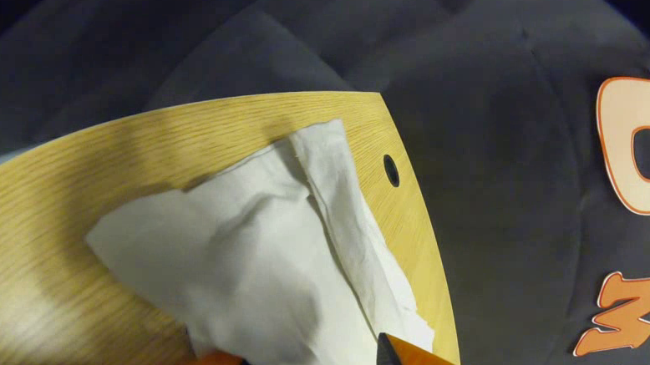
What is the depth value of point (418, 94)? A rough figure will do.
47 cm.
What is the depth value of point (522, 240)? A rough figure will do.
45 cm.
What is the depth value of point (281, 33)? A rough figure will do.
37 cm.
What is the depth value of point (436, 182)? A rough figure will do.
53 cm.
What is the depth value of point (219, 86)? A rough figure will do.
43 cm.
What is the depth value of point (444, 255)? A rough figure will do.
58 cm.
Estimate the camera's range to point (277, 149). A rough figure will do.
19 cm.
